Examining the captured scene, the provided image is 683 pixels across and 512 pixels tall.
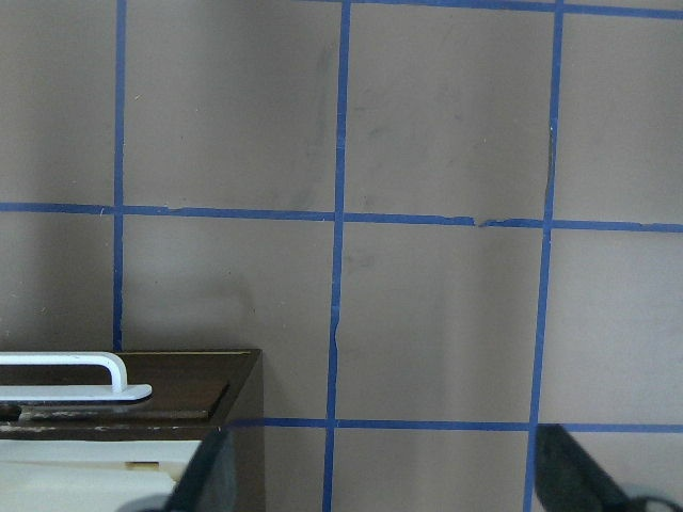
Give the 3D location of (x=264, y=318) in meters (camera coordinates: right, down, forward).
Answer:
(-0.090, 0.069, 0.565)

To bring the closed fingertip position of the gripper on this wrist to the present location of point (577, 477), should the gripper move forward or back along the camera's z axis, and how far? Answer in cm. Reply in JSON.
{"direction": "back", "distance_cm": 4.2}

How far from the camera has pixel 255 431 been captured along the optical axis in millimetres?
549

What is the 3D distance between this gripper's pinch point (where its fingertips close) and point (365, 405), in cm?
43.1

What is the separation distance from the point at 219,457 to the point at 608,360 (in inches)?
22.54

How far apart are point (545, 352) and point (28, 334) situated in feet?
1.945

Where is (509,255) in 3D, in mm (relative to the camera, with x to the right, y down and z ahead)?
(191, -3, 569)

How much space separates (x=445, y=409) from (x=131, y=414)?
1.156ft

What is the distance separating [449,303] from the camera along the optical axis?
0.571 metres

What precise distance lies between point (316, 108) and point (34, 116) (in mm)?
308

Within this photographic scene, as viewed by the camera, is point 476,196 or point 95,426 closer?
point 95,426

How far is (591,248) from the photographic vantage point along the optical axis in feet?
1.874

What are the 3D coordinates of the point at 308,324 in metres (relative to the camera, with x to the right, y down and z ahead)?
(-0.039, 0.076, 0.567)

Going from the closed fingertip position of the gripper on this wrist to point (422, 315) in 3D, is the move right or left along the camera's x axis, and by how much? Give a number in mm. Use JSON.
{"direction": "right", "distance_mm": 79}

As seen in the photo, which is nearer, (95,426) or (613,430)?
(95,426)

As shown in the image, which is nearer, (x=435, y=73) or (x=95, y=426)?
(x=95, y=426)

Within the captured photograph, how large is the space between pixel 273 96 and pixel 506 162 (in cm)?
27.1

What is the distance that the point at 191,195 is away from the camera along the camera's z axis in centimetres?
55.2

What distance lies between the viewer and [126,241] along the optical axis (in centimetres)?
55.3

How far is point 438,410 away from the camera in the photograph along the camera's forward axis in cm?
57.9

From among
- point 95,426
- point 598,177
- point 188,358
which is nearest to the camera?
point 95,426

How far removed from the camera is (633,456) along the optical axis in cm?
59.2

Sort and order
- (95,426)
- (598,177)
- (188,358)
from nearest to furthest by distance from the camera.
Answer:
(95,426) < (188,358) < (598,177)

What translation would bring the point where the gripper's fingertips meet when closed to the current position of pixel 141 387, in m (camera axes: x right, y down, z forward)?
(-0.179, 0.050, 0.250)

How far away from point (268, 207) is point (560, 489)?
18.31 inches

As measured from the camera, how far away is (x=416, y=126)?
0.554m

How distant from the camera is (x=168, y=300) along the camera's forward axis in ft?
1.835
